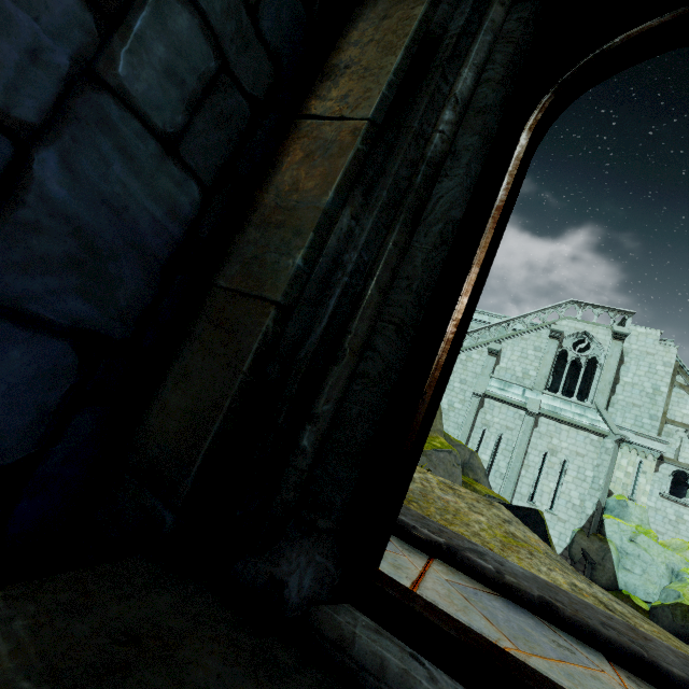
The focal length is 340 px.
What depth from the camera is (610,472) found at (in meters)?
18.3

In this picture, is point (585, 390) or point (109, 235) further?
point (585, 390)

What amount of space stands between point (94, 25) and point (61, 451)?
1.07 meters

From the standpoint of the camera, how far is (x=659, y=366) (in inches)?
871

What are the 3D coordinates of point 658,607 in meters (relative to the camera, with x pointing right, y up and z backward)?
(12.84, -10.77, -14.09)

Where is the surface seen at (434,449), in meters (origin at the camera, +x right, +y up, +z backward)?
(2.59, -3.03, -9.93)

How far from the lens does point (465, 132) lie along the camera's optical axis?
4.09 ft

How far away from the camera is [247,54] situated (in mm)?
1126

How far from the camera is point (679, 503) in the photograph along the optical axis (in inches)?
793

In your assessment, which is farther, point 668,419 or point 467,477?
point 668,419

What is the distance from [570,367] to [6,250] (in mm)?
32085

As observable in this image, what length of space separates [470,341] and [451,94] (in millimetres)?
27218

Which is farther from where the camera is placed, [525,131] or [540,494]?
[540,494]

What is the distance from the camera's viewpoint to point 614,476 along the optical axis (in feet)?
68.3

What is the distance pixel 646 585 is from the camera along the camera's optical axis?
15.4 m

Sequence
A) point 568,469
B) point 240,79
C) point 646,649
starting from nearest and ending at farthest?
1. point 240,79
2. point 646,649
3. point 568,469

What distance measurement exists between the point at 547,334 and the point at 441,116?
25097 millimetres

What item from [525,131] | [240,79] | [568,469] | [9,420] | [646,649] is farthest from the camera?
[568,469]

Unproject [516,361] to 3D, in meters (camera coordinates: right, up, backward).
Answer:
(11.36, -1.10, -22.80)

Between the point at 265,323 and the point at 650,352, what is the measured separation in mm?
29550

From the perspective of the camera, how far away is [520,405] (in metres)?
20.8

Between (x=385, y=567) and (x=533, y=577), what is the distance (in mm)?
1527

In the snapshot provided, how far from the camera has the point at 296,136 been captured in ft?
4.22
